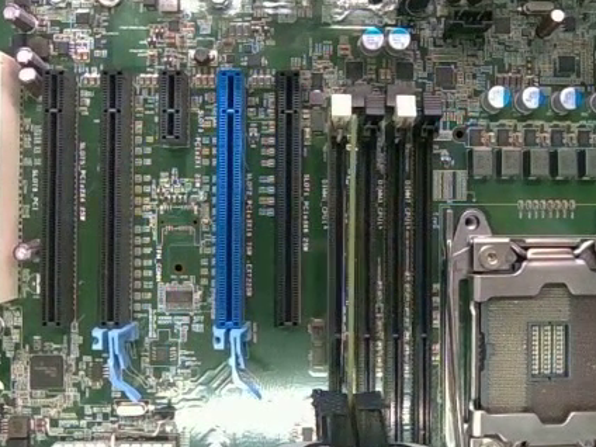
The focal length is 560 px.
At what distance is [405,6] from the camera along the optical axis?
19.3cm

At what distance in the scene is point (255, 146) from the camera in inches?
7.97

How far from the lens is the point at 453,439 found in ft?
0.66

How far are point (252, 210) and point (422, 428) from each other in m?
0.10

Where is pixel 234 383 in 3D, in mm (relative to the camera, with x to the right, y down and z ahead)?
(-23, 58, 204)

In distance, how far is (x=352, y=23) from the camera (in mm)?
201

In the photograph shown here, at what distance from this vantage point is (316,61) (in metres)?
0.20

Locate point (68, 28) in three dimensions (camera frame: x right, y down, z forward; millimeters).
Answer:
(-84, -71, 203)

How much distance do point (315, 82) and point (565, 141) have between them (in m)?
0.10

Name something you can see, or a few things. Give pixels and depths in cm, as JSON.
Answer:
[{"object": "ram", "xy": [352, 255], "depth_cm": 19.7}, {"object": "silver-framed processor socket", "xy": [555, 345], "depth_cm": 20.0}]

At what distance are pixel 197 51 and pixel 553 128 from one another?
0.441ft

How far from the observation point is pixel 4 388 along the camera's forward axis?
0.674ft

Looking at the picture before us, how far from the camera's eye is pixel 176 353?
0.20m

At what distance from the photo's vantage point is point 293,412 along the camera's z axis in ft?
0.67

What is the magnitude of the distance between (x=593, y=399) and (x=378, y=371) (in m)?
0.08
